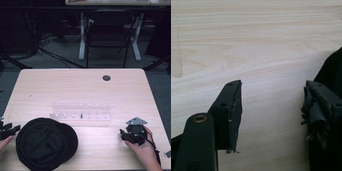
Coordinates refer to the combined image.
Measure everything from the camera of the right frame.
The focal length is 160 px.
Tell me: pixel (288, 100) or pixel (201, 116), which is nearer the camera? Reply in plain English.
The nearer one is pixel (201, 116).
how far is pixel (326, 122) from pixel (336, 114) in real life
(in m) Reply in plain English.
The distance is about 0.006 metres.
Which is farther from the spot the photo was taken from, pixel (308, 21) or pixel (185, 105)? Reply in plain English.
Pixel (308, 21) is more distant.
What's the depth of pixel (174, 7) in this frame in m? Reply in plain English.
The camera is 0.196 metres from pixel (174, 7).
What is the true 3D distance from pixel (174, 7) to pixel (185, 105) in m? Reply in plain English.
It's about 0.133 metres.
